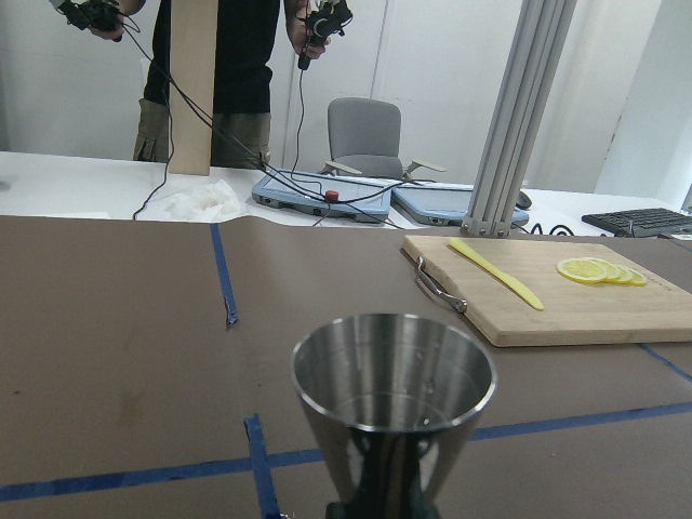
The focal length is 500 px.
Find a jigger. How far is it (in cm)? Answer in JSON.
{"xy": [395, 388], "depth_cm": 19.9}
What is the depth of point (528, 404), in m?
0.391
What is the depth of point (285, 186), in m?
1.110
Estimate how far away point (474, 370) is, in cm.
18.2
